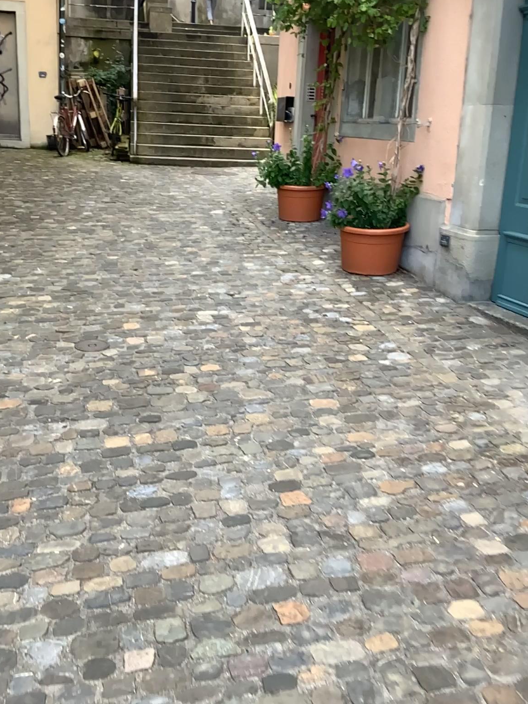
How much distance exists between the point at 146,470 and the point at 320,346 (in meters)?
1.58

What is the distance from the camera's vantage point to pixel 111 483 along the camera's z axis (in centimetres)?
271

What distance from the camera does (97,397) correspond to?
133 inches

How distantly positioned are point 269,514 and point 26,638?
91 cm

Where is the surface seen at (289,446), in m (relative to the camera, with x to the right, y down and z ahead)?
(0.11, 0.39, 3.03)

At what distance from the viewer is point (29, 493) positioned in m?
2.62

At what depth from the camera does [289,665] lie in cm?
192

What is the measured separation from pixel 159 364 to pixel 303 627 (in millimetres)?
1968

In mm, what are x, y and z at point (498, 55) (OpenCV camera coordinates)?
(1580, -1997, 4952)

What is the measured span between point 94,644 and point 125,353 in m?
2.08

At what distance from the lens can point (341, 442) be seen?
3067mm

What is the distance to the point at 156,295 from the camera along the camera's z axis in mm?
4833

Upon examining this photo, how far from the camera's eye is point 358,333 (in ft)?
14.2

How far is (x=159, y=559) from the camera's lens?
2.31 metres

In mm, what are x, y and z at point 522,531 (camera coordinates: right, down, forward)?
(867, 603, 2504)

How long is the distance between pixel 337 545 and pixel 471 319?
8.49 ft

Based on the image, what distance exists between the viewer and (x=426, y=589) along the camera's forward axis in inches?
87.3

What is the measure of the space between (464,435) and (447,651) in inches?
51.4
